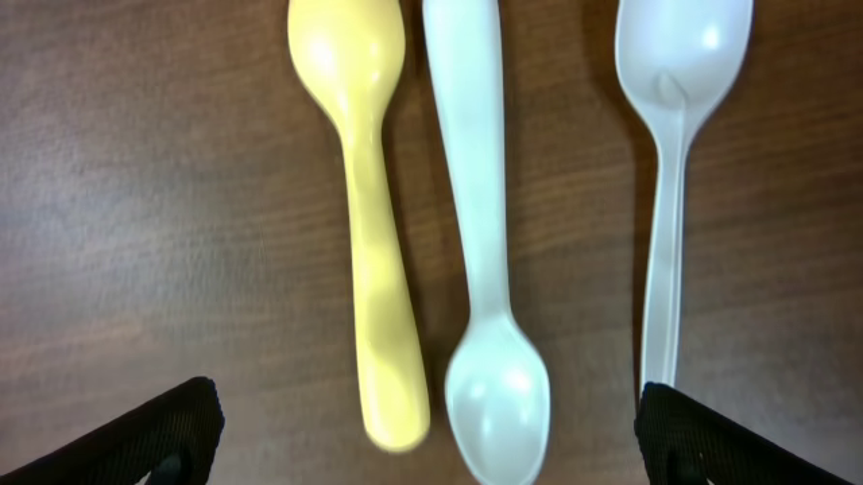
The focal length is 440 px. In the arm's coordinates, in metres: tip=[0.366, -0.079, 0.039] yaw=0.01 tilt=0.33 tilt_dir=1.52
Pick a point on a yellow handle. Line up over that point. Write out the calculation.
Yellow handle: pixel (394, 392)
Going straight down, the gripper lands at: (424, 331)
Error right in the image ≈ -0.009 m
Error up in the image ≈ -0.017 m
Image right, in the arm's axes = (cos(yaw), sin(yaw)) = (cos(0.01), sin(0.01)) = (1.000, 0.010)
Image up, in the arm's axes = (-sin(yaw), cos(yaw)) = (-0.010, 1.000)
Move = error right × image right + error up × image up = -0.009 × (1.000, 0.010) + (-0.017) × (-0.010, 1.000) = (-0.009, -0.017) m
Target = tip + move = (0.366, -0.079) + (-0.009, -0.017) = (0.357, -0.096) m
Length of the move = √((-0.009)² + (-0.017)²) = 0.019 m
Lined up to begin with (within 0.02 m)? 0.019 < 0.02, so yes
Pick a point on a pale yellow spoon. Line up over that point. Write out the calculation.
Pale yellow spoon: pixel (345, 33)
Going straight down, the gripper lands at: (424, 331)
Error right in the image ≈ -0.022 m
Error up in the image ≈ 0.090 m
Image right, in the arm's axes = (cos(yaw), sin(yaw)) = (cos(0.01), sin(0.01)) = (1.000, 0.010)
Image up, in the arm's axes = (-sin(yaw), cos(yaw)) = (-0.010, 1.000)
Move = error right × image right + error up × image up = -0.022 × (1.000, 0.010) + 0.090 × (-0.010, 1.000) = (-0.023, 0.090) m
Target = tip + move = (0.366, -0.079) + (-0.023, 0.090) = (0.343, 0.011) m
Length of the move = √((-0.023)² + 0.090²) = 0.093 m
Lined up to begin with (within 0.02 m)? 0.093 ≥ 0.02, so no
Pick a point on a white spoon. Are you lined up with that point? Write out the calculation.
White spoon: pixel (681, 41)
Going straight down, the gripper lands at: (424, 331)
Error right in the image ≈ 0.072 m
Error up in the image ≈ 0.088 m
Image right, in the arm's axes = (cos(yaw), sin(yaw)) = (cos(0.01), sin(0.01)) = (1.000, 0.010)
Image up, in the arm's axes = (-sin(yaw), cos(yaw)) = (-0.010, 1.000)
Move = error right × image right + error up × image up = 0.072 × (1.000, 0.010) + 0.088 × (-0.010, 1.000) = (0.071, 0.089) m
Target = tip + move = (0.366, -0.079) + (0.071, 0.089) = (0.437, 0.010) m
Length of the move = √(0.071² + 0.089²) = 0.114 m
Lined up (within 0.02 m)? 0.114 ≥ 0.02, so no
